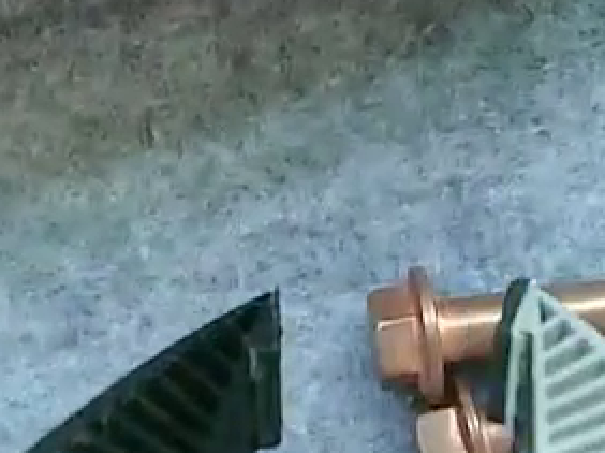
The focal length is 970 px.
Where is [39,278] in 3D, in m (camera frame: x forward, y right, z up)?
(0.157, -0.042, -0.008)

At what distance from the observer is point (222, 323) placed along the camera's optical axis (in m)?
0.124

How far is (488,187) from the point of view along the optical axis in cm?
15.1

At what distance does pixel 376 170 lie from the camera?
152 mm

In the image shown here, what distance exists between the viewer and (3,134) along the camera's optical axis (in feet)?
0.507

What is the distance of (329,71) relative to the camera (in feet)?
0.493

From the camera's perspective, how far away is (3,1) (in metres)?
0.153

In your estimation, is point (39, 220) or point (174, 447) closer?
point (174, 447)

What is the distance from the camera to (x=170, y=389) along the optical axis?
11.0 centimetres

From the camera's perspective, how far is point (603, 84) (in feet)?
0.484

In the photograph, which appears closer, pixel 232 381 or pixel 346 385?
pixel 232 381

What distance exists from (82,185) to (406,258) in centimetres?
5.3

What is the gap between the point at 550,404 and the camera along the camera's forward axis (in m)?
0.102

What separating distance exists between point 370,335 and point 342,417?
1.4cm

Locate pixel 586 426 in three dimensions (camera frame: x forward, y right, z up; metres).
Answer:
(0.099, 0.029, -0.020)

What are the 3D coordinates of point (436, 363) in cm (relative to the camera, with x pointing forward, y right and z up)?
(14.5, 2.0, -2.0)

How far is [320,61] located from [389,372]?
49 millimetres

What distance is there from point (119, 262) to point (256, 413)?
0.045 meters

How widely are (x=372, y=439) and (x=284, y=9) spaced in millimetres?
69

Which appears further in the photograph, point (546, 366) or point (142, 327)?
point (142, 327)

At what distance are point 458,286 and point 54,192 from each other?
6.6cm
